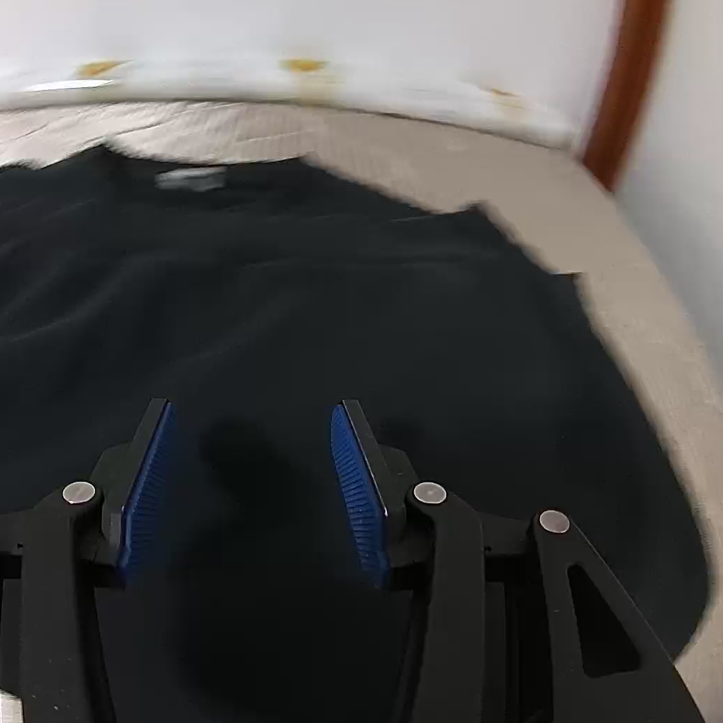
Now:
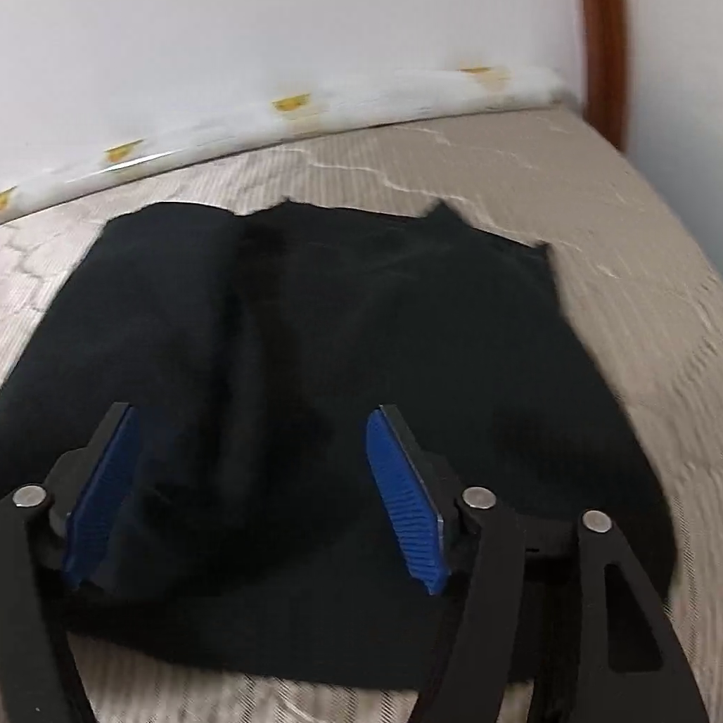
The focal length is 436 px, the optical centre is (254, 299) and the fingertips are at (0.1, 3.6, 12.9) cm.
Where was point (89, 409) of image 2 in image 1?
[47, 358]
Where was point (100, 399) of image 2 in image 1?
[61, 348]
